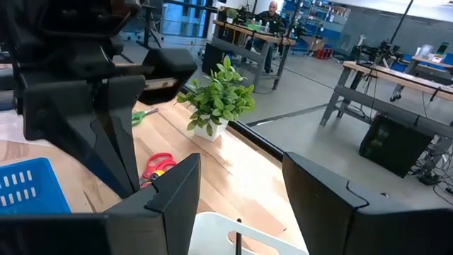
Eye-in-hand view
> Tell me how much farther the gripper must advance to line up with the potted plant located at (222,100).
Approximately 35.4 centimeters.
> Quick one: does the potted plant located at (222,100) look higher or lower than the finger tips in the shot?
Higher.
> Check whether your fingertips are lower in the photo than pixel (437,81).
Yes.
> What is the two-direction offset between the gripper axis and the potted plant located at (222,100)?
Left by 1.7 centimeters, down by 5.9 centimeters.
